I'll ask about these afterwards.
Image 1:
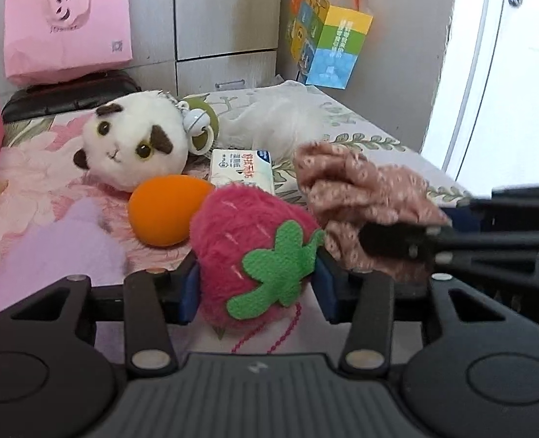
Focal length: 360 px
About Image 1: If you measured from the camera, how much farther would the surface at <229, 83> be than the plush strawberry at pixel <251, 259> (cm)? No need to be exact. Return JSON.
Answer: {"estimate_cm": 98}
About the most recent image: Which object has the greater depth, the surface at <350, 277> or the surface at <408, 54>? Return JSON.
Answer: {"estimate": "surface at <408, 54>"}
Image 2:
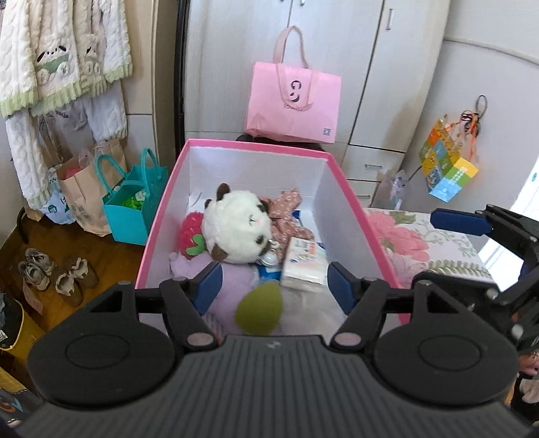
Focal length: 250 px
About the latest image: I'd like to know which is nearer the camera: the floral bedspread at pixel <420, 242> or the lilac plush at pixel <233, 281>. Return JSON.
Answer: {"estimate": "lilac plush"}
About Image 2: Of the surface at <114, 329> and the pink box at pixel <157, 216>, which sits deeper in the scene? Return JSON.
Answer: {"estimate": "pink box at pixel <157, 216>"}
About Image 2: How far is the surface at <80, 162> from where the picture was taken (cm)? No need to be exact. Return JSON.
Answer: {"estimate_cm": 80}
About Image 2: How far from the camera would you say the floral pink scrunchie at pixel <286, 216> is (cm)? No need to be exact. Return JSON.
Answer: {"estimate_cm": 32}
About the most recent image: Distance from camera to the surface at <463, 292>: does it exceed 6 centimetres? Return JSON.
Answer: {"estimate": true}
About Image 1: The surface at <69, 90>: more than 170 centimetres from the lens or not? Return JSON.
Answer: {"estimate": false}
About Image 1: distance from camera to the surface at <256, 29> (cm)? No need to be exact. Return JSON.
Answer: {"estimate_cm": 103}
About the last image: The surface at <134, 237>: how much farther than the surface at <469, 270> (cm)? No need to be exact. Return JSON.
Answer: {"estimate_cm": 48}
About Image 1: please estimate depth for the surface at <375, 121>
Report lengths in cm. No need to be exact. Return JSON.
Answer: {"estimate_cm": 79}
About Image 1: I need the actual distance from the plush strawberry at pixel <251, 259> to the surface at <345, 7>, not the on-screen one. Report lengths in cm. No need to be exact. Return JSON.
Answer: {"estimate_cm": 78}
